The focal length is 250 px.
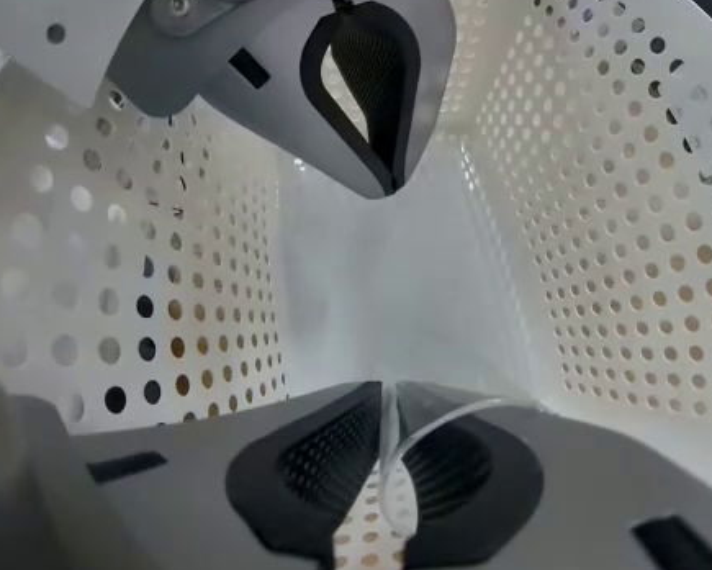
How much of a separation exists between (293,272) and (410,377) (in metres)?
0.157

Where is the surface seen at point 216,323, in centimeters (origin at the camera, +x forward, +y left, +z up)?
(15.2, 8.9, -2.5)

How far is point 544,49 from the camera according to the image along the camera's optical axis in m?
0.110

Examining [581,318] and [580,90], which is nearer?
[580,90]

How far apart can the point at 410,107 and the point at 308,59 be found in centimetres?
4.6

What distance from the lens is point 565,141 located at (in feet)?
0.434

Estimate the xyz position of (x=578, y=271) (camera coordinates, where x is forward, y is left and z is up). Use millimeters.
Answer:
(155, -180, 8)

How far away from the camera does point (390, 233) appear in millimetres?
258

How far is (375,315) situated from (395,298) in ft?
0.085

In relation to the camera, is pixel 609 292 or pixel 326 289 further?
pixel 326 289

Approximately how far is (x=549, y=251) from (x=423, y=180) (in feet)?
0.516

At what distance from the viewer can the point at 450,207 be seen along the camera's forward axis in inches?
10.14

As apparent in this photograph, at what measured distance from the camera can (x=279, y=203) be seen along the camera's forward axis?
271 millimetres

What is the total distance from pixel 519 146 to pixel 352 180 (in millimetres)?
200

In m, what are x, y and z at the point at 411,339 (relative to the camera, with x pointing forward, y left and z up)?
(0.240, -0.054, -0.055)

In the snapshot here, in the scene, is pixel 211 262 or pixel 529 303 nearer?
pixel 211 262

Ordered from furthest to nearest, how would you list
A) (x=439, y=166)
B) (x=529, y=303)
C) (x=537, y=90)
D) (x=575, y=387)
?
(x=439, y=166) > (x=529, y=303) > (x=575, y=387) > (x=537, y=90)

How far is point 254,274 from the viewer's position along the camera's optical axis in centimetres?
21.0

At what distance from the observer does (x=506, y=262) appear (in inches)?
9.54

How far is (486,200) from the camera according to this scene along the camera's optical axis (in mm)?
252

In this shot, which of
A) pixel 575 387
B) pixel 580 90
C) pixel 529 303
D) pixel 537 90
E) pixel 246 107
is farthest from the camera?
pixel 529 303

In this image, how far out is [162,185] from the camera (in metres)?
0.118

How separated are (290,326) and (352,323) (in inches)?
2.40
